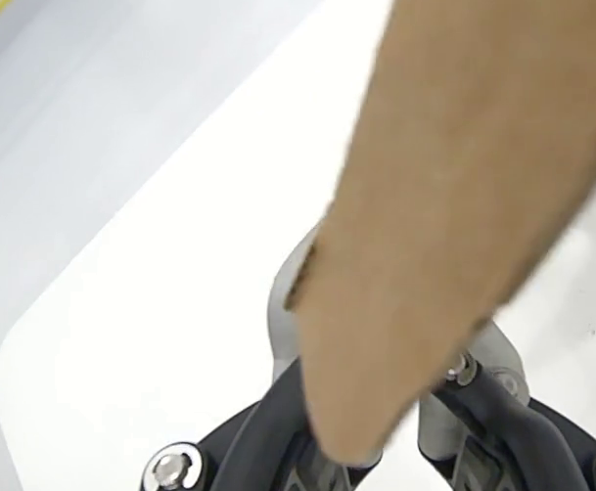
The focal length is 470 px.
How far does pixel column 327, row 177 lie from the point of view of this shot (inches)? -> 13.2 inches
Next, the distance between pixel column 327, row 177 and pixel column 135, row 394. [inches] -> 8.0 inches
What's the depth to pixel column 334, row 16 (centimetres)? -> 38.3 centimetres
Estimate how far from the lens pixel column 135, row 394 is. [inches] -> 14.0 inches
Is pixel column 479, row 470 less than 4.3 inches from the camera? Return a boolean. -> true
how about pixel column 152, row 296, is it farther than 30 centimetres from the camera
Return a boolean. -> true
